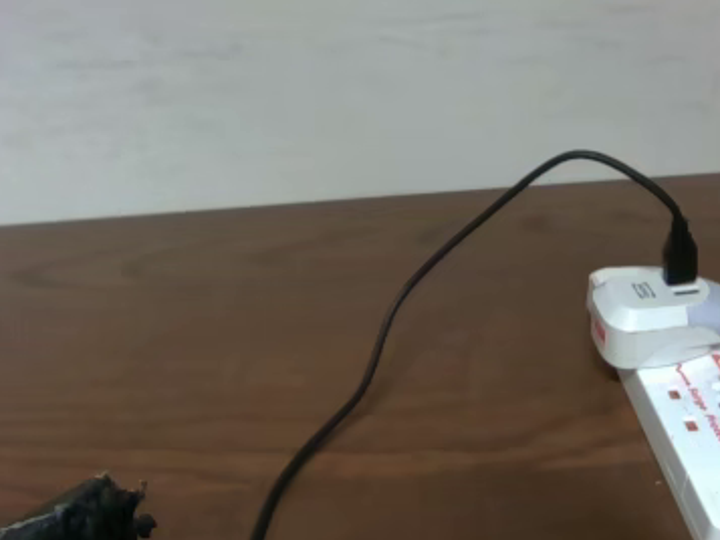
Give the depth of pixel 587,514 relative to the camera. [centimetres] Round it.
28 cm.
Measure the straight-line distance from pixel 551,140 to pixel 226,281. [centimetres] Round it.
31 cm.
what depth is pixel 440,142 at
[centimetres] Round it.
60 cm.
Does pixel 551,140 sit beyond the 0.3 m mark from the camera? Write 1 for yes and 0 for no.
1
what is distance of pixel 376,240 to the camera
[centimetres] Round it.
54 cm.
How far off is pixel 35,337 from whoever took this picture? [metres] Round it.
0.48 m.
